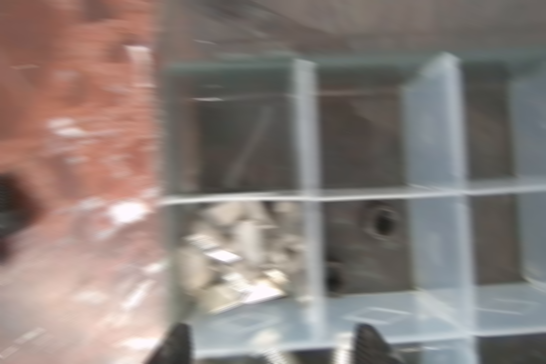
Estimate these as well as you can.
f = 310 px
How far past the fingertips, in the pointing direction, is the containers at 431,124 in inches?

3.9

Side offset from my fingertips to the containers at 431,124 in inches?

3.7 to the right

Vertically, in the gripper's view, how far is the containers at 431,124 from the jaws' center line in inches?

1.1 up

